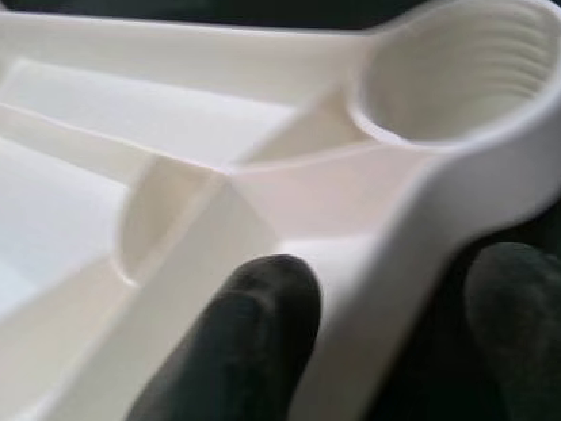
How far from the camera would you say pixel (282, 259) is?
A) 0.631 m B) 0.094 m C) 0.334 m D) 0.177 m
B
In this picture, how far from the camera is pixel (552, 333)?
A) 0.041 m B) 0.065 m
B
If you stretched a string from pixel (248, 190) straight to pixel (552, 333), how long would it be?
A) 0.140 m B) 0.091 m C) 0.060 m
B
